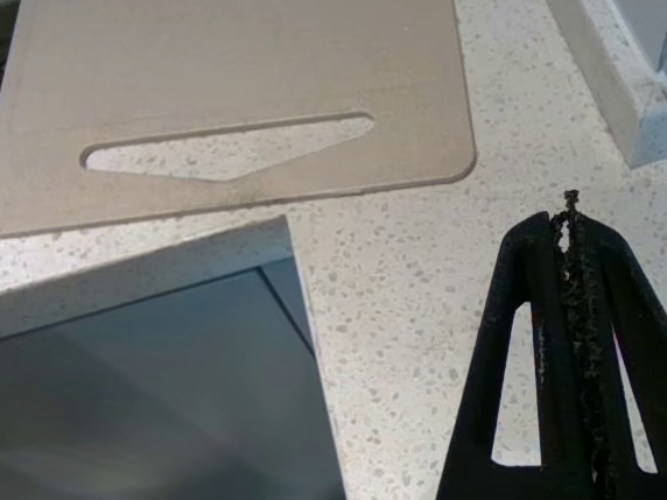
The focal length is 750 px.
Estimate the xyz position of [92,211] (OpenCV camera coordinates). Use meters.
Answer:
(-0.110, -0.018, 0.385)

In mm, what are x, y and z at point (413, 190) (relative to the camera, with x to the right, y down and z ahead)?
(38, -28, 349)

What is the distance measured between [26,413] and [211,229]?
0.214 meters

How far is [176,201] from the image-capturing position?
1.234 feet

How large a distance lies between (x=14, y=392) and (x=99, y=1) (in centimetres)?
22.7

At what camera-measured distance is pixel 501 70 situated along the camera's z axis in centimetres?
37.3

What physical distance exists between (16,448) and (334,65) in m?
0.339

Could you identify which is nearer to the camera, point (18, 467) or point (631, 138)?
point (631, 138)

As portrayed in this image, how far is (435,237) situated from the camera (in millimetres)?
334

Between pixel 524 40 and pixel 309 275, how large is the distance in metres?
0.167

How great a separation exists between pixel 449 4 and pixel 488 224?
0.135 m

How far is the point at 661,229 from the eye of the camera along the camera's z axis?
0.314 m

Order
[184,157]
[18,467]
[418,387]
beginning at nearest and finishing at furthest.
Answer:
1. [418,387]
2. [184,157]
3. [18,467]

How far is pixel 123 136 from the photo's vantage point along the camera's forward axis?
400 millimetres

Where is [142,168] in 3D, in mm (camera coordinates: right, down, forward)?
(-89, -39, 389)

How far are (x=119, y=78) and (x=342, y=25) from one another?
0.387 feet

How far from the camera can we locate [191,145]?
389mm

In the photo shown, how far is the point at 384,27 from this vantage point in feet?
1.297

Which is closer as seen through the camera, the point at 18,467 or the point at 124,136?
the point at 124,136

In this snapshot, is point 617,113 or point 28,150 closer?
point 617,113

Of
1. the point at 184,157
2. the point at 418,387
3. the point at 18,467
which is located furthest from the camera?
the point at 18,467

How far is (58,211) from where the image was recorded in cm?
38.9

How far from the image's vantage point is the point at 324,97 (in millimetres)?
383
